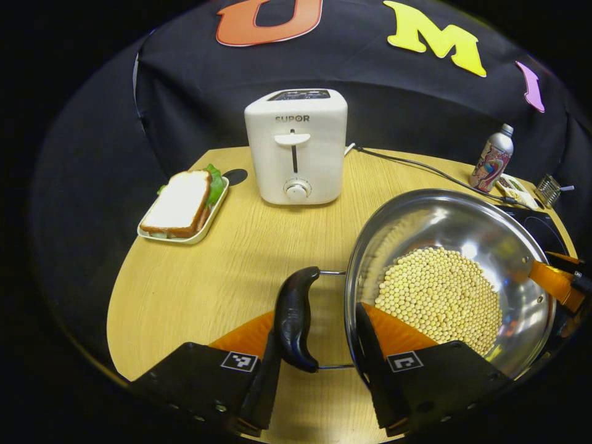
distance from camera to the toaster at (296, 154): 8.2 in
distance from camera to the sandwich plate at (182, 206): 9.5 in
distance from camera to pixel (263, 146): 8.0 in
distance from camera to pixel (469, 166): 13.7 in
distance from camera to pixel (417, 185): 11.7 in
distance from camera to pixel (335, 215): 10.2 in
